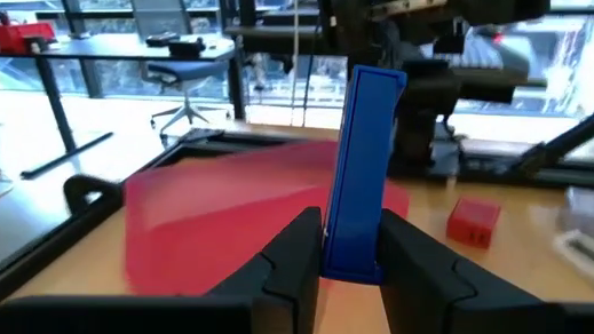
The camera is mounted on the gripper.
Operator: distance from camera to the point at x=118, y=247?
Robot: 0.413 m
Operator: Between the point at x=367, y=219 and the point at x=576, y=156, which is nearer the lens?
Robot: The point at x=367, y=219
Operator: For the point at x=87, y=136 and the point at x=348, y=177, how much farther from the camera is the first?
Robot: 2.859 m
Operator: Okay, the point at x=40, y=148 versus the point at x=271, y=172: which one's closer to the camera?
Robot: The point at x=271, y=172
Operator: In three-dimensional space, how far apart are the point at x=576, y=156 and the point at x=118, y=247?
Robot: 0.615 m
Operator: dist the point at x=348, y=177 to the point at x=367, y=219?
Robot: 0.012 m
